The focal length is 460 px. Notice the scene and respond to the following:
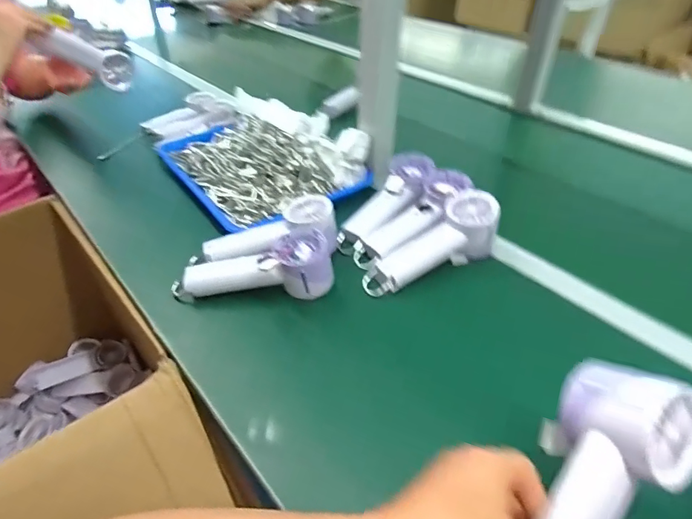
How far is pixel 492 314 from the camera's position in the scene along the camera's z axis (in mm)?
579

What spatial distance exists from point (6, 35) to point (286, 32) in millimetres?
1114

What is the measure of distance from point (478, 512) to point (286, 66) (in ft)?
6.026

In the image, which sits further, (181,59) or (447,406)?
(181,59)

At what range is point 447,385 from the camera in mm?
565

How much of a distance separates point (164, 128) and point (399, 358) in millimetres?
659

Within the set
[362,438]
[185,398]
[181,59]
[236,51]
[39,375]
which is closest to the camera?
[185,398]

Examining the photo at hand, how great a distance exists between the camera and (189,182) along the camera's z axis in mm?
724

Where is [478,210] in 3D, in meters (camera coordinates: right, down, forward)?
(0.165, -0.062, 0.583)

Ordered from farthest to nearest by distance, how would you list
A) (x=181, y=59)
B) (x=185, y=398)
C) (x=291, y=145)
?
(x=181, y=59), (x=291, y=145), (x=185, y=398)

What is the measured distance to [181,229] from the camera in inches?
34.79

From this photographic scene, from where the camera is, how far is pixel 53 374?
2.828ft

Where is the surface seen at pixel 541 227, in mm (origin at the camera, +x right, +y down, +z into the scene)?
(449, -75, 1084)

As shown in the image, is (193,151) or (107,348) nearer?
(193,151)

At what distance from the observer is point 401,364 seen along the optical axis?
577 mm

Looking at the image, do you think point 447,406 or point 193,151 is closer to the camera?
point 447,406

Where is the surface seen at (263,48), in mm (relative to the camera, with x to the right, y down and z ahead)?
(-328, -834, 1795)

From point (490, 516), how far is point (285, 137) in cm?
66.6

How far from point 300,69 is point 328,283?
1456 millimetres

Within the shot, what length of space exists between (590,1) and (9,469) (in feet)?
4.934

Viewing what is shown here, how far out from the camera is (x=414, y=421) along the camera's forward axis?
554 mm

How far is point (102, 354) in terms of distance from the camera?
91.6 cm

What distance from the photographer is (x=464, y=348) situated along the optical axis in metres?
0.575
